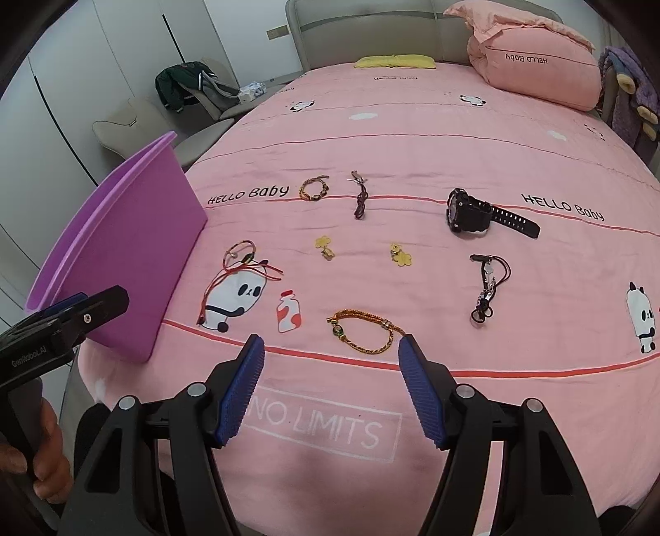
**Please identify which of the dark charm strap at [487, 289] and the pink bed sheet at [413, 144] is nearest the camera.**
dark charm strap

**30 centimeters — is the spot at pixel [398, 411] closer than that to the camera?**
yes

**Depth reading at the black watch at [474, 212]? Report lengths in centimetres. Just the number.**
26.1

**how much deeper in the frame is the spot at pixel [231, 292] than the spot at pixel [356, 332]
Report lengths in centimetres. Just the number.**
6.7

**Which has the larger distance to the camera, the spot at pixel [231, 101] or the spot at pixel [280, 74]?**
spot at pixel [280, 74]

**Is the camera closer to the spot at pixel [185, 263] than to the spot at pixel [214, 115]?**
yes

